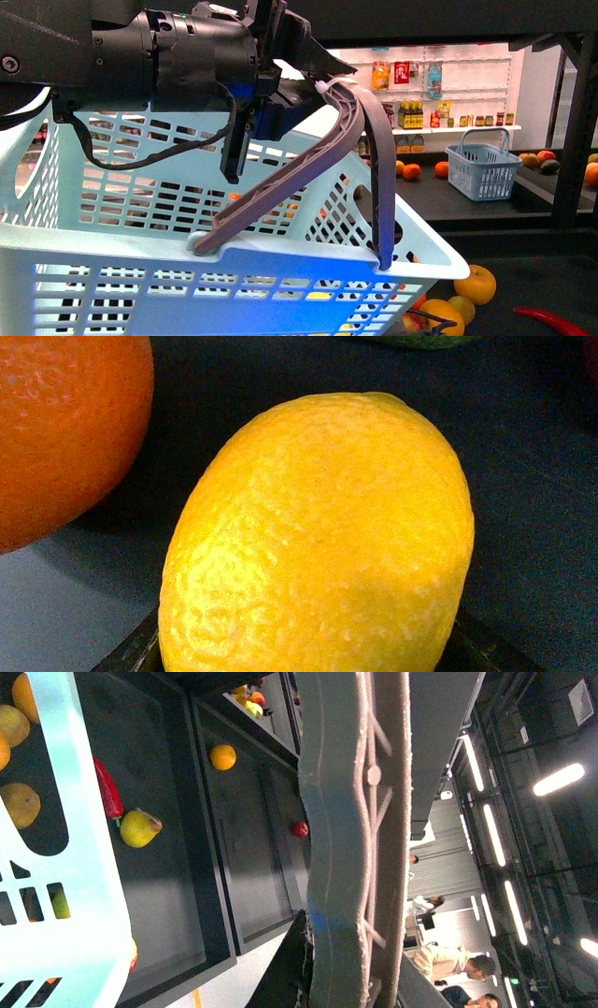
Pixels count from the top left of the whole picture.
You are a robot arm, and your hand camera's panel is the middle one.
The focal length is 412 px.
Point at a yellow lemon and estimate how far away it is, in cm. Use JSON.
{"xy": [320, 584], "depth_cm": 6.4}
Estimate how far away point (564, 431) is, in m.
0.127
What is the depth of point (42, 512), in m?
0.089
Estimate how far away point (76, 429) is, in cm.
8.3
